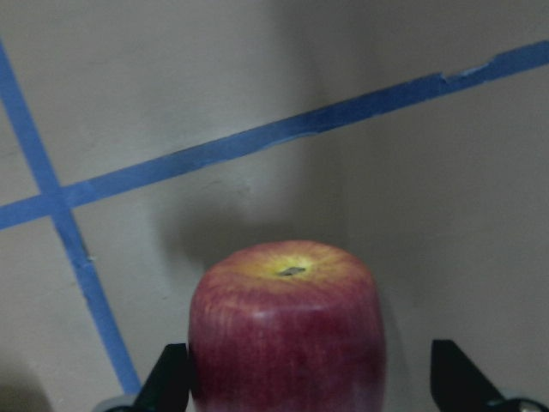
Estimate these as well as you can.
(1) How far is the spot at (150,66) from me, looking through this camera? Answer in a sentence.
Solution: Relative to the camera, the spot at (150,66) sits at a depth of 0.164 meters.
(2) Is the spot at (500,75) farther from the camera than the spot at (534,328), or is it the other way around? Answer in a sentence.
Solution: As for the spot at (500,75) and the spot at (534,328), the farther away is the spot at (534,328).
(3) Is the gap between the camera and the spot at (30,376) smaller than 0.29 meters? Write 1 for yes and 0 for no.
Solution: 1
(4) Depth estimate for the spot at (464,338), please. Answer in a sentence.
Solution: Seen from the camera, the spot at (464,338) lies at a depth of 0.192 meters.
